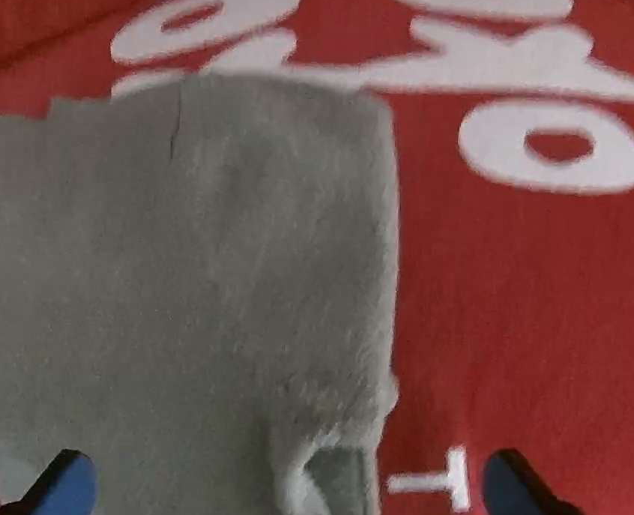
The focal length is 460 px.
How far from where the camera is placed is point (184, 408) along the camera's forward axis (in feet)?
0.529

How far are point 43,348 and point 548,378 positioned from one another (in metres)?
0.233

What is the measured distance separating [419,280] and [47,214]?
0.589 ft

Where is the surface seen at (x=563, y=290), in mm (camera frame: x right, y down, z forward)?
(122, 13, 205)

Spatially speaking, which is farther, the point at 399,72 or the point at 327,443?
the point at 399,72

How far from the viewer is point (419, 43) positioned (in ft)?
0.805

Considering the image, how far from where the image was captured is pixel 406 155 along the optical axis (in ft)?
0.762

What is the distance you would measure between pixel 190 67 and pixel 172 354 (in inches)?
7.11

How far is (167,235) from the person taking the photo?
0.175 meters

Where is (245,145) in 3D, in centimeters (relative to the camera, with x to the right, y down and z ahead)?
(-2.8, -4.6, 18.1)

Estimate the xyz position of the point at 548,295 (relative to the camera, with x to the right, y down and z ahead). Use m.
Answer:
(0.114, 0.016, 0.206)

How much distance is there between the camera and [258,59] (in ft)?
0.821

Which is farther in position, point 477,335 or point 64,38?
point 64,38

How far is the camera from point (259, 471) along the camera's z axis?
0.154 meters

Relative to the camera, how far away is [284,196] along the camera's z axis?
17.2 centimetres

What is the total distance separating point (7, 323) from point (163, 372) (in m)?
0.087

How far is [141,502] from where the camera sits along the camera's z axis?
0.156 meters

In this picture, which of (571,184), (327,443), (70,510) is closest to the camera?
(70,510)

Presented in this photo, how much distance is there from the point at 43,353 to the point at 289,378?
11.1 centimetres

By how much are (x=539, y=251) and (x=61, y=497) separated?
0.220 metres

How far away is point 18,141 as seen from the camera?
21.1cm

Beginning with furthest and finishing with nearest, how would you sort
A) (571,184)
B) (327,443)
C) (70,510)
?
(571,184) > (327,443) > (70,510)

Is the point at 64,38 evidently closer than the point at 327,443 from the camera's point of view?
No
